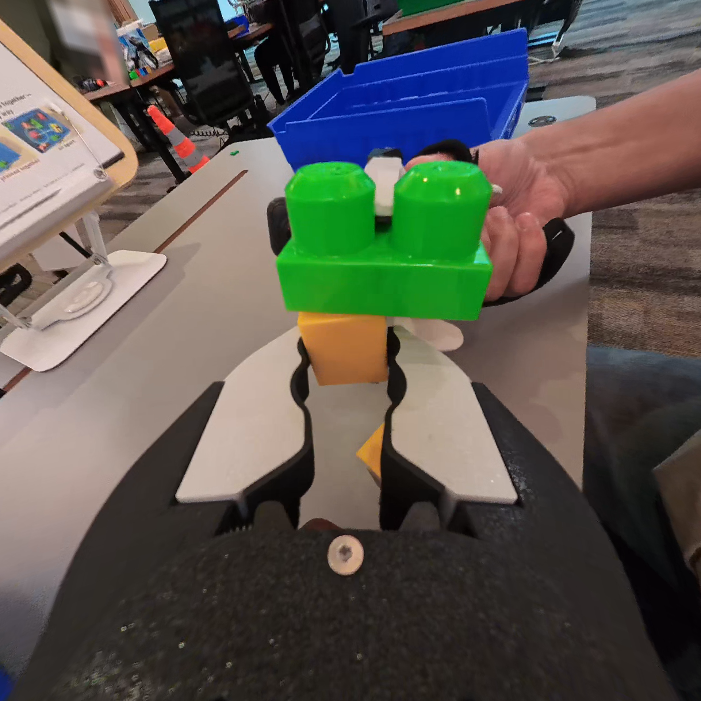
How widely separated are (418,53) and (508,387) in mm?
507

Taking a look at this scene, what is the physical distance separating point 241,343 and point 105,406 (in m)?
0.155

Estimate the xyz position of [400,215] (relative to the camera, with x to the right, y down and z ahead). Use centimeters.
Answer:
(1.4, -3.8, 8.2)

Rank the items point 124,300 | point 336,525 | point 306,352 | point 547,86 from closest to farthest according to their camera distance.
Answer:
point 306,352
point 336,525
point 124,300
point 547,86

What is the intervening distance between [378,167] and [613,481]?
387mm

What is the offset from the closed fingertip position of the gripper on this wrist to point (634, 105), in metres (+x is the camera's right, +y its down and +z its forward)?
(0.187, -0.151, 0.049)

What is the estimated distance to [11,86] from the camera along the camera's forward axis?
317mm

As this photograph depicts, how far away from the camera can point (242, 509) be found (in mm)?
62

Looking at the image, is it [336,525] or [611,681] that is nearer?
[611,681]

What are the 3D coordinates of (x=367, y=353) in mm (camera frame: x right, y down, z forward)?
(7, 1, 114)

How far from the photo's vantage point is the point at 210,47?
2.103 meters

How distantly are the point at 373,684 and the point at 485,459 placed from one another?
0.150ft

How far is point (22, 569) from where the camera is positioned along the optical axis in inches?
8.85

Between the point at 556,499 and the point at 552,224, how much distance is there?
0.175 meters

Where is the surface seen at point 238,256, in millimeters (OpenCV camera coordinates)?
(-159, -134, 420)

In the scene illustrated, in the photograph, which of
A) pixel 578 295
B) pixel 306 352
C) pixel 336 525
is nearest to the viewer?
pixel 306 352

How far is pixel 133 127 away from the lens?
11.662 ft

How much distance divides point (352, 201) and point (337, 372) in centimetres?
6.6

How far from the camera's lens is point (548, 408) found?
201 millimetres

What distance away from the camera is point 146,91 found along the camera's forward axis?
7.129 feet

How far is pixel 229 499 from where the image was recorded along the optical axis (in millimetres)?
61

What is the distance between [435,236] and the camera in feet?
0.264

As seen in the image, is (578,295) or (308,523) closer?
(308,523)

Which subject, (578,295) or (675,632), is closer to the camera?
(578,295)

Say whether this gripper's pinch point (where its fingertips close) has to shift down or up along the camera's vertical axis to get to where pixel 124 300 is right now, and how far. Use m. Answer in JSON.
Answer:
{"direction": "up", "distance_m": 0.062}

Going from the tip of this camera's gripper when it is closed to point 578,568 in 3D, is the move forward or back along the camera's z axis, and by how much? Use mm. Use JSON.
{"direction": "back", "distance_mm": 92}

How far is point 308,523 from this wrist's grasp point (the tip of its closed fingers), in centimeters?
13.4
